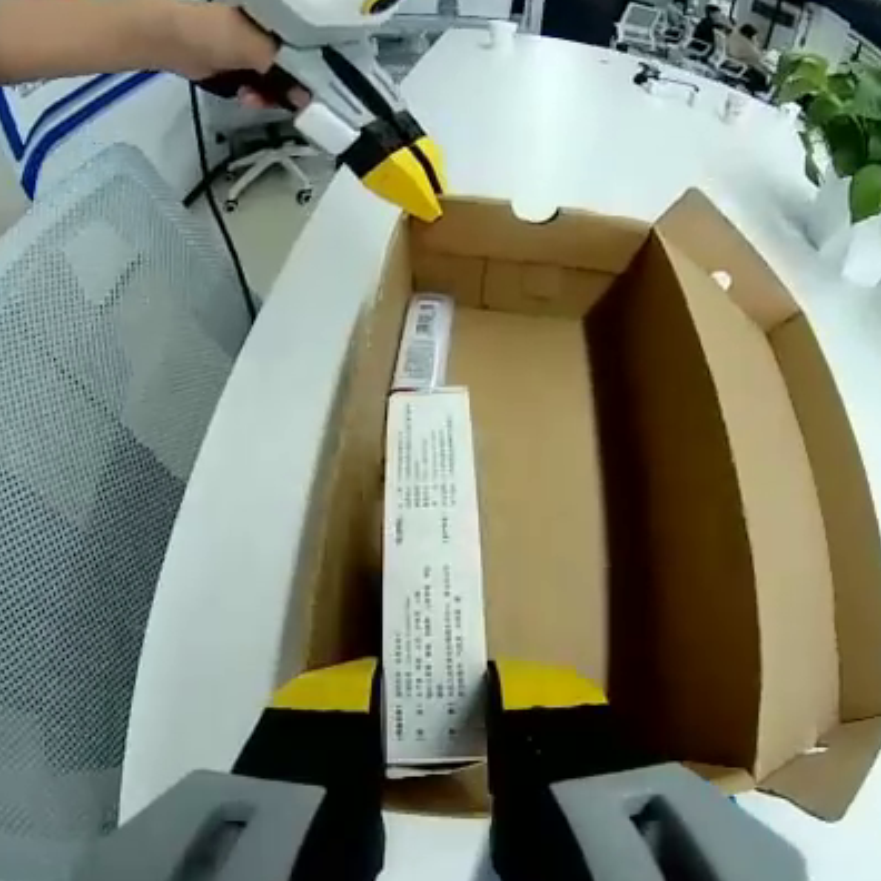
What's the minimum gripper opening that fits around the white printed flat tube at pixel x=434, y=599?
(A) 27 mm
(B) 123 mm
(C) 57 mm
A
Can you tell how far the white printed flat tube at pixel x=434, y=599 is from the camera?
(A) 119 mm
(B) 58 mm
A
